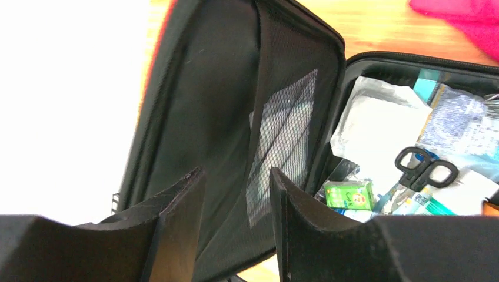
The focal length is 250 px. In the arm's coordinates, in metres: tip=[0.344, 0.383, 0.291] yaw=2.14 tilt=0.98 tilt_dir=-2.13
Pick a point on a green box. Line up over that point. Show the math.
Green box: at (349, 194)
Going straight down, the gripper lands at: (317, 155)
Error right in the picture: about 0.020 m
Error up in the picture: about -0.053 m
Picture right, in the arm's axes = (cos(yaw), sin(yaw)) = (cos(2.14), sin(2.14)) = (-0.539, 0.842)
Picture up, in the arm's axes = (-sin(yaw), cos(yaw)) = (-0.842, -0.539)
Move = error right * picture right + error up * picture up = 0.020 * (-0.539, 0.842) + (-0.053) * (-0.842, -0.539) = (0.034, 0.045) m
New position = tip + move = (0.344, 0.383) + (0.034, 0.045) = (0.378, 0.428) m
Length of the move = sqrt(0.034^2 + 0.045^2) = 0.056 m
Lined up to begin with (within 0.02 m)? 0.056 >= 0.02, so no
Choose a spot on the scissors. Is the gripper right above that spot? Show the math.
Scissors: at (416, 177)
Going straight down, the gripper lands at: (317, 155)
Error right in the picture: about 0.093 m
Error up in the picture: about -0.025 m
Picture right, in the arm's axes = (cos(yaw), sin(yaw)) = (cos(2.14), sin(2.14)) = (-0.539, 0.842)
Picture up, in the arm's axes = (-sin(yaw), cos(yaw)) = (-0.842, -0.539)
Move = error right * picture right + error up * picture up = 0.093 * (-0.539, 0.842) + (-0.025) * (-0.842, -0.539) = (-0.029, 0.092) m
New position = tip + move = (0.344, 0.383) + (-0.029, 0.092) = (0.315, 0.475) m
Length of the move = sqrt((-0.029)^2 + 0.092^2) = 0.096 m
Lined up (within 0.02 m)? 0.096 >= 0.02, so no
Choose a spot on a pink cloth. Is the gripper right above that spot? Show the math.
Pink cloth: at (472, 14)
Going straight down, the gripper lands at: (317, 155)
Error right in the picture: about 0.140 m
Error up in the picture: about 0.152 m
Picture right, in the arm's axes = (cos(yaw), sin(yaw)) = (cos(2.14), sin(2.14)) = (-0.539, 0.842)
Picture up, in the arm's axes = (-sin(yaw), cos(yaw)) = (-0.842, -0.539)
Move = error right * picture right + error up * picture up = 0.140 * (-0.539, 0.842) + 0.152 * (-0.842, -0.539) = (-0.203, 0.036) m
New position = tip + move = (0.344, 0.383) + (-0.203, 0.036) = (0.141, 0.419) m
Length of the move = sqrt((-0.203)^2 + 0.036^2) = 0.206 m
Lined up (within 0.02 m)? 0.206 >= 0.02, so no
